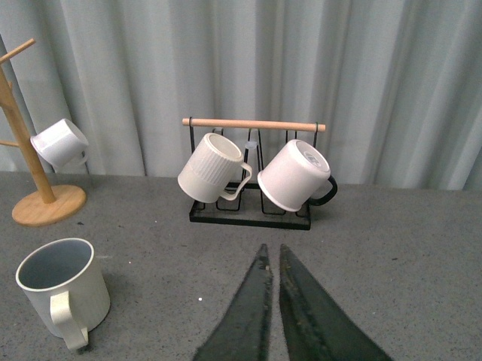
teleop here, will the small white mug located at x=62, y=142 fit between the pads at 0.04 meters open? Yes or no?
no

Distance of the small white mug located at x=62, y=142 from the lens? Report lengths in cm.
Around 52.9 centimeters.

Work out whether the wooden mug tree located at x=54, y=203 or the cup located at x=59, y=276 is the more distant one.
The wooden mug tree is further.

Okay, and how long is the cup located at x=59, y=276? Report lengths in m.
About 0.116 meters.

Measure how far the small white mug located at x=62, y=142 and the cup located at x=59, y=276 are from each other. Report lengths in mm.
It comes to 263 millimeters.

